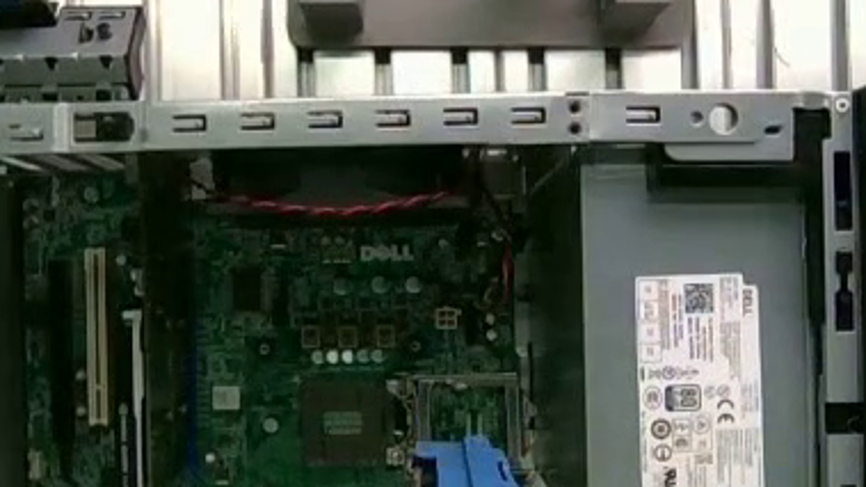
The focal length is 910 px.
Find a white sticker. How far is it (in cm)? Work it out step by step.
Pixel: (702, 421)
Edges: (637, 390), (758, 385)
Span in the image = sqrt((758 - 637)**2 + (390 - 385)**2) = 121 px
Physical span ~ 4.2 cm
Distance = focal length * physical span / span in the image = 910 * 4.2 / 121 = 31.6 cm
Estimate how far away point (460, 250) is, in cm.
45.1
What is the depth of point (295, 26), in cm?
45.6
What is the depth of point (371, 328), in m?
0.450
